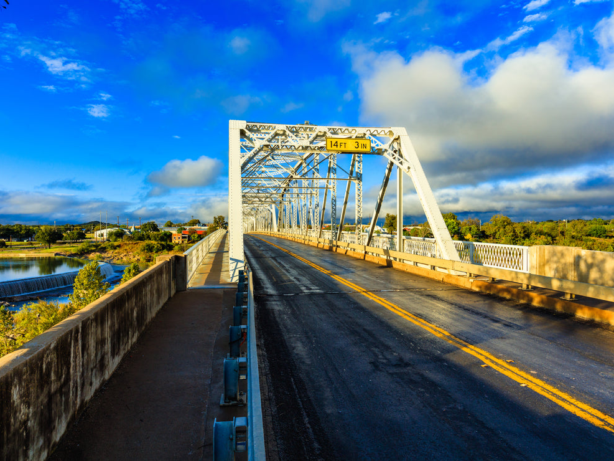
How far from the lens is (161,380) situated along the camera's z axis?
493 cm

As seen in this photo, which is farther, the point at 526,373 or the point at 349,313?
the point at 349,313

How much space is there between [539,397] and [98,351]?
564 centimetres

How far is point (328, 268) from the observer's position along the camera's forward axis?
18.5 metres

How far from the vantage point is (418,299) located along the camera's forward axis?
1055cm

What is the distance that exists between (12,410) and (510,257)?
12791 mm

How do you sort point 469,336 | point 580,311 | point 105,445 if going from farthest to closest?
point 580,311
point 469,336
point 105,445

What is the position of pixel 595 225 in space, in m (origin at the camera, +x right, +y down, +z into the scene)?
(59.31, -1.10, 72.92)

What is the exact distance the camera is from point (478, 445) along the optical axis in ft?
11.6

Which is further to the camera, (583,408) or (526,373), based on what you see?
(526,373)

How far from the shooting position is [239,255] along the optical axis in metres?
13.3

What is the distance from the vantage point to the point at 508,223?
64349 mm

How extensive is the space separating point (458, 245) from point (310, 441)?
13351 millimetres

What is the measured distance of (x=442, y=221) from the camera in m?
15.0

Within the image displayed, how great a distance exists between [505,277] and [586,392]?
7058 mm

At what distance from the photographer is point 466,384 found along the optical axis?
193 inches

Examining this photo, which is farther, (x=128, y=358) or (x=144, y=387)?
(x=128, y=358)

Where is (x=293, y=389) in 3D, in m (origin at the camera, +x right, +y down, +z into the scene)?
(-0.18, 2.18, 4.89)

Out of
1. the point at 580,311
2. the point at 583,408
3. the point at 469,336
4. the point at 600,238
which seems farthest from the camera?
the point at 600,238

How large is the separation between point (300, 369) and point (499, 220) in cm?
7010

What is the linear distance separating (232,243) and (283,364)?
855 cm

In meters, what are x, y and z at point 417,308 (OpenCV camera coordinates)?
(2.91, 2.06, 9.37)

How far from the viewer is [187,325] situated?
7424 millimetres
